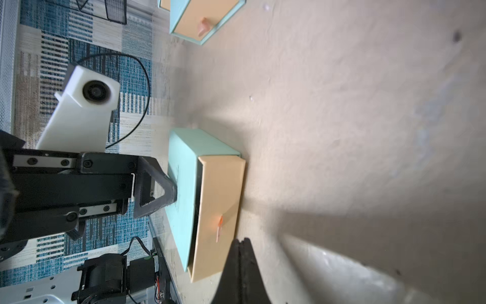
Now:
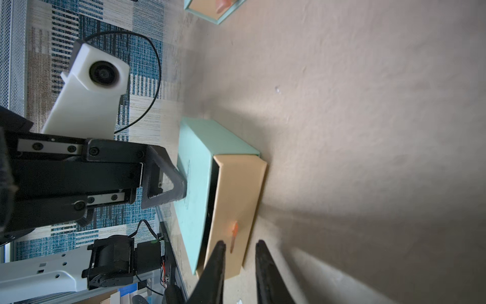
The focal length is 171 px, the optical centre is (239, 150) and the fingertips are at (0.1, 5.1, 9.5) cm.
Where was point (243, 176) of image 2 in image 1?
[225, 173]
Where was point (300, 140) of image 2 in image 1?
[269, 138]
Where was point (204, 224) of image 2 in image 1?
[193, 220]
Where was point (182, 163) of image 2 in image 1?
[172, 170]
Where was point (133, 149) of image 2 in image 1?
[125, 160]
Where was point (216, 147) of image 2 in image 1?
[201, 149]
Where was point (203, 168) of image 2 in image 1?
[191, 170]
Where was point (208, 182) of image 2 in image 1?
[195, 180]
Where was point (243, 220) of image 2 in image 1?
[227, 213]
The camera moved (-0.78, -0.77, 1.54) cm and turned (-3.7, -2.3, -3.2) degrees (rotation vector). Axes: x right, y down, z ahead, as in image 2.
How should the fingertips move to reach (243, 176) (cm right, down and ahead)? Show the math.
In image 1: (225, 173)
Lens distortion: small
With the camera's turn undone = (225, 173) rotated by (3.7, 2.3, 3.2) degrees = (231, 161)
Shift in y = 161 - 176 = -15 px
Pixels from centre = 161 - 150 = 11 px
Depth = (focal length * move down - pixels from centre * move ahead) / shift = (171 * (-0.77) - 11 * 1.54) / (-15) = (-131.67 - 16.94) / (-15) = -148.61 / (-15) = 9.9 cm
Right of the camera = (x - centre x) * depth / focal length = (243 - 239) * 9.9 / 171 = 0.2 cm
Down from the camera = (y - centre y) * depth / focal length = (176 - 150) * 9.9 / 171 = 1.5 cm
Offset = (right, down, depth) - fingertips = (0.2, 1.5, 9.9) - (0.1, 5.1, 9.5) = (0.1, -3.6, 0.4) cm
Between the fingers? no
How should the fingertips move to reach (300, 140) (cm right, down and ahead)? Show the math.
In image 1: (269, 138)
Lens distortion: small
With the camera's turn undone = (269, 138) rotated by (3.7, 2.3, 3.2) degrees = (277, 129)
Shift in x = 277 - 300 = -23 px
Pixels from centre = 277 - 239 = 38 px
Depth = (focal length * move right - pixels from centre * move ahead) / shift = (171 * (-0.78) - 38 * 1.54) / (-23) = (-133.38 - 58.52) / (-23) = -191.9 / (-23) = 8.3 cm
Right of the camera = (x - centre x) * depth / focal length = (300 - 239) * 8.3 / 171 = 3.0 cm
Down from the camera = (y - centre y) * depth / focal length = (140 - 150) * 8.3 / 171 = -0.5 cm
Offset = (right, down, depth) - fingertips = (3.0, -0.5, 8.3) - (0.1, 5.1, 9.5) = (2.9, -5.6, -1.2) cm
Between the fingers? no
